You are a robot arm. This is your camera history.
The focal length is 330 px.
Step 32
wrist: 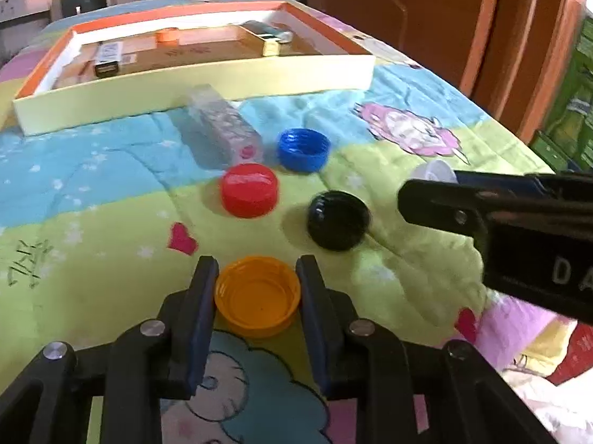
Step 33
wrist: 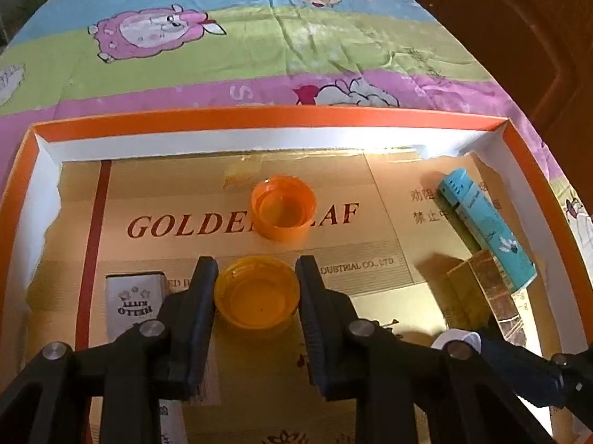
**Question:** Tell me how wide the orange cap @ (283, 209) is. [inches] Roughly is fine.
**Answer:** 1 in

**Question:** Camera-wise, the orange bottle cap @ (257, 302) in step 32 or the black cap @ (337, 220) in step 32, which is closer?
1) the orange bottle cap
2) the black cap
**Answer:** 1

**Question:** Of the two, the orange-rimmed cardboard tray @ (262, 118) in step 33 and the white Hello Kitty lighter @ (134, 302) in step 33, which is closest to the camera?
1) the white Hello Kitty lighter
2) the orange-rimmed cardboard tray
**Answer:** 1

